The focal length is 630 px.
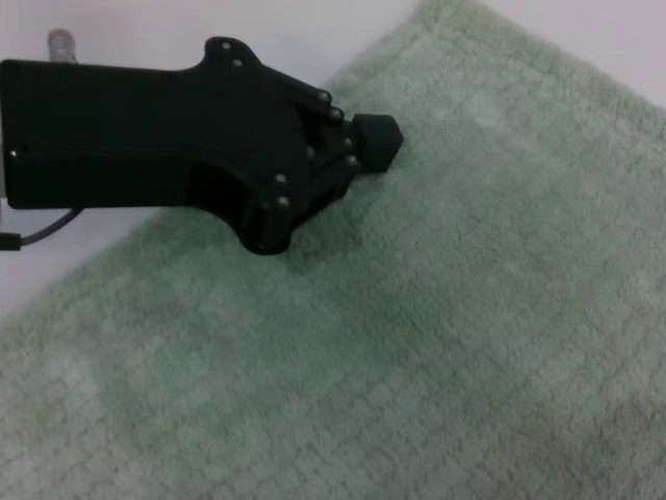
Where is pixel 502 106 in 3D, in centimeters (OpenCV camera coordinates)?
(6.5, -5.9, 25.6)

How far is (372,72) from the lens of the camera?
0.271 m

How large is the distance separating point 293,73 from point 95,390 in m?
0.152

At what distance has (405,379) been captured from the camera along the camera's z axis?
0.674 ft

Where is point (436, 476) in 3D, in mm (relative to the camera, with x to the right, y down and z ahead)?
(29, 67, 190)

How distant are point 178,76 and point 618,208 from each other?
0.159 meters

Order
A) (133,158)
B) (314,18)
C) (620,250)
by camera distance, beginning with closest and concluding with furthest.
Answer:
(133,158)
(620,250)
(314,18)

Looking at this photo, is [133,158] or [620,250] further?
[620,250]

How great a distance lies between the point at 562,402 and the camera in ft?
0.650

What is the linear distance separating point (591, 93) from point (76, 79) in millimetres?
192

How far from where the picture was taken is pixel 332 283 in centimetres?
22.4

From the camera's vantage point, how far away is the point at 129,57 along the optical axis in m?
0.287

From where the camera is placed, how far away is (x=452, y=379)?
204 mm

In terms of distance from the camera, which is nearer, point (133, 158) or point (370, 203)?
point (133, 158)

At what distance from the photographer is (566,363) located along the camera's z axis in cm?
20.4

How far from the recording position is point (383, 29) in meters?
0.283

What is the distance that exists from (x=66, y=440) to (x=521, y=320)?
154mm

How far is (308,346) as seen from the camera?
0.214 meters

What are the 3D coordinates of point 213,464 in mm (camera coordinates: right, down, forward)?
(-39, 66, 198)

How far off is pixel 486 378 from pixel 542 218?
65mm

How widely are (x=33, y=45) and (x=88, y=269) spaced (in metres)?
0.129

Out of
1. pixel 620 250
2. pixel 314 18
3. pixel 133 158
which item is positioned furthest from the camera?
pixel 314 18

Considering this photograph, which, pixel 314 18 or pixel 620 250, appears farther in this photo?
pixel 314 18
